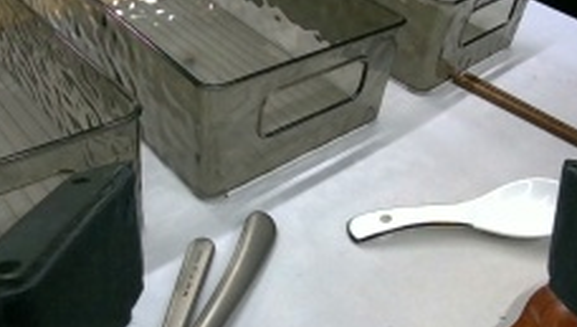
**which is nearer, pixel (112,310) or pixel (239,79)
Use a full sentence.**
Between pixel (239,79) and pixel (112,310), the nearer to the camera turns out to be pixel (112,310).

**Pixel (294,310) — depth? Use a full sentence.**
The z-distance from the camera to pixel (294,310) is 26.1 centimetres.

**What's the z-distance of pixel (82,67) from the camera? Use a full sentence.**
From the viewpoint of this photo, pixel (82,67) is 27.4 centimetres away.

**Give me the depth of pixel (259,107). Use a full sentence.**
Along the camera's viewing axis, pixel (259,107) is 28.6 centimetres out.

